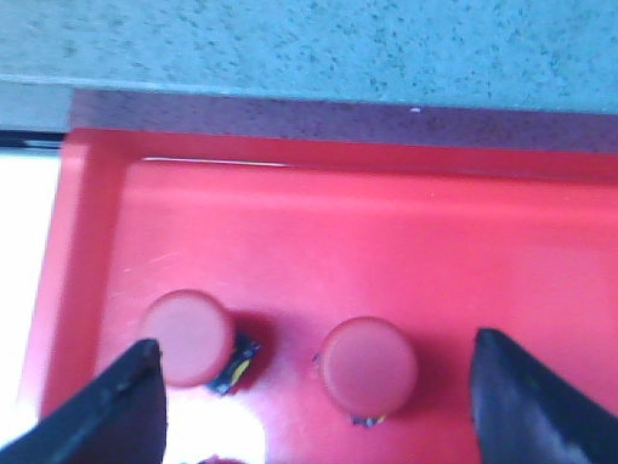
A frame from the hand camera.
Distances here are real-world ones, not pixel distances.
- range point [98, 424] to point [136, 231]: 25cm
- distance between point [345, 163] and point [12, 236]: 18cm
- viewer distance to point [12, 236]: 32cm
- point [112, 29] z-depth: 25cm
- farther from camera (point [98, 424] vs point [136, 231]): point [136, 231]
